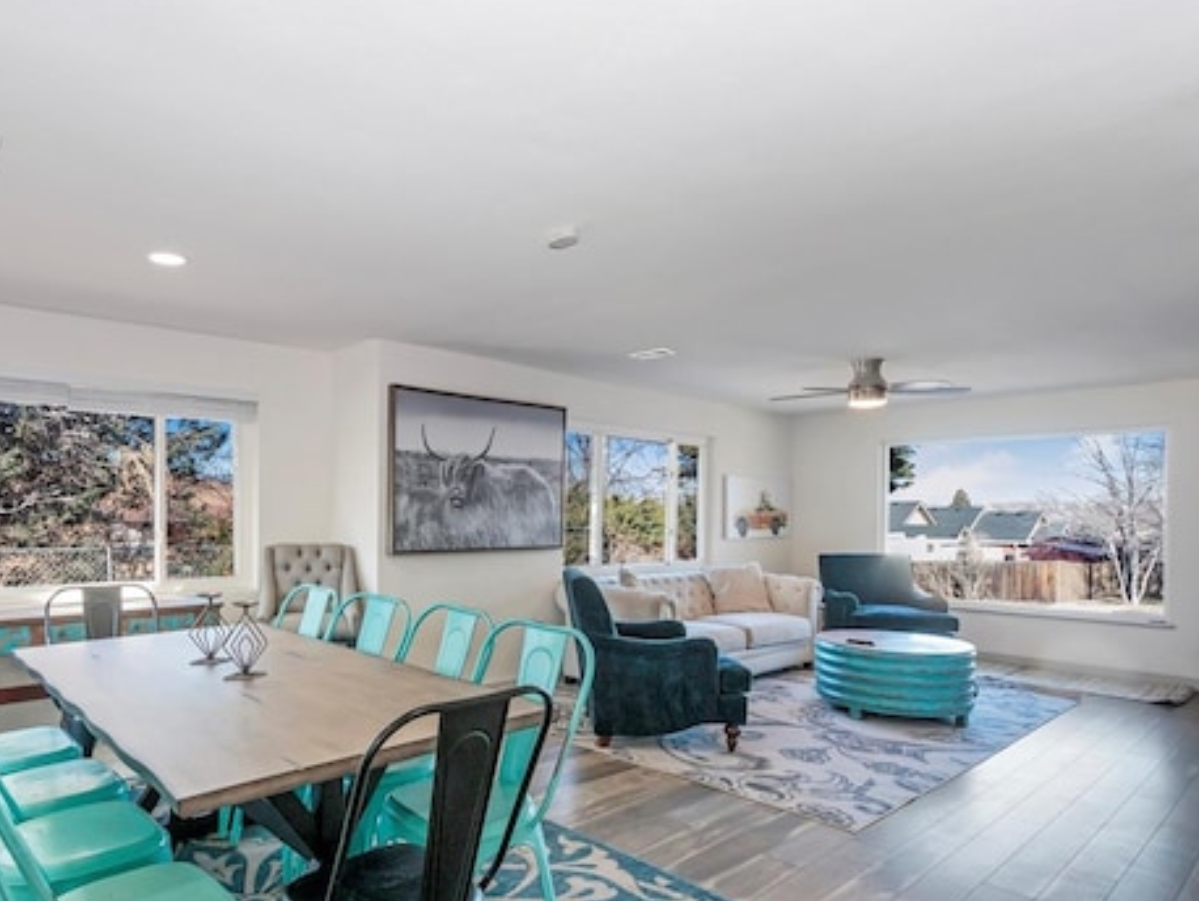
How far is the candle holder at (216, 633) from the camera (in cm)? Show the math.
Edges: (211, 596), (218, 662)
Physical span ≈ 26.0 cm
Span in the image = sqrt((218 - 211)^2 + (662 - 596)^2) = 66 px
Focal length ≈ 770 px
Distance = focal length * physical span / span in the image = 770 * 26.0 / 66 = 303.3 cm
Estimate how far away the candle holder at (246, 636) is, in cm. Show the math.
Edges: (250, 602), (230, 679)
Physical span ≈ 29.4 cm
Span in the image = sqrt((250 - 230)^2 + (679 - 602)^2) = 80 px
Distance = focal length * physical span / span in the image = 770 * 29.4 / 80 = 283.0 cm
